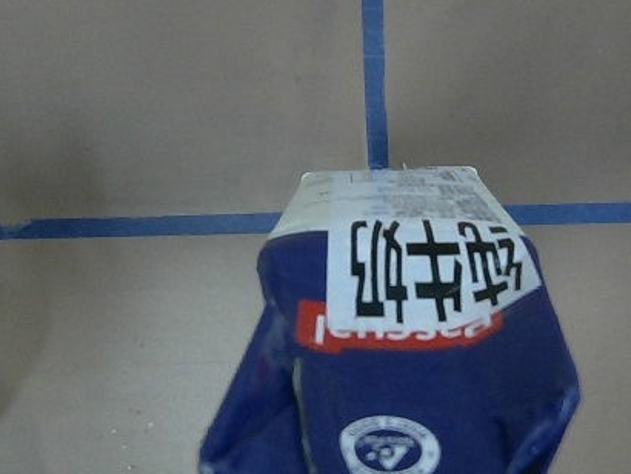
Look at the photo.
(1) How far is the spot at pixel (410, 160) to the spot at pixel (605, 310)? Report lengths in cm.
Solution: 12.4 cm
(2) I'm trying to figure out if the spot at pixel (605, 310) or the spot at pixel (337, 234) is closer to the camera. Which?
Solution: the spot at pixel (337, 234)
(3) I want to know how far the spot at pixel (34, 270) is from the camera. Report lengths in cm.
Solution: 37.3 cm
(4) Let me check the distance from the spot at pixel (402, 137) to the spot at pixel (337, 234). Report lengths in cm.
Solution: 17.8 cm
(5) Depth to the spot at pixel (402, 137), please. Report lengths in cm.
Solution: 34.1 cm
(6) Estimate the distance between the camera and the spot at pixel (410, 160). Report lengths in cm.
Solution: 34.2 cm
